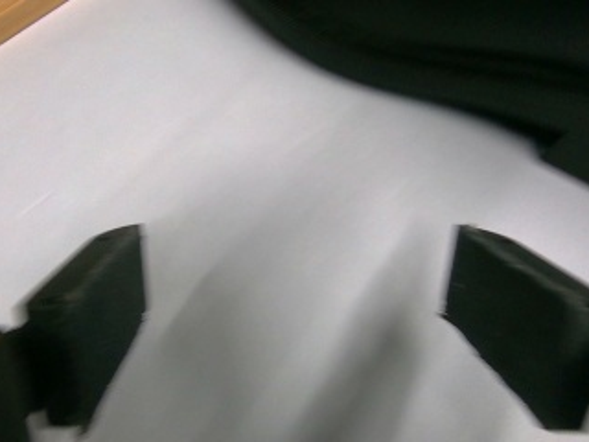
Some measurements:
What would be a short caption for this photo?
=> Gripper over a pale surface
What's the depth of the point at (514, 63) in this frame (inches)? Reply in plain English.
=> About 5.2 inches from the camera.
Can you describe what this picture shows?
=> A blurry close view of a pale surface between two dark gripper fingers, with something black along the upper right and a bit of tan at the top left corner.
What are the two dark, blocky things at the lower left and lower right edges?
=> Gripper fingers
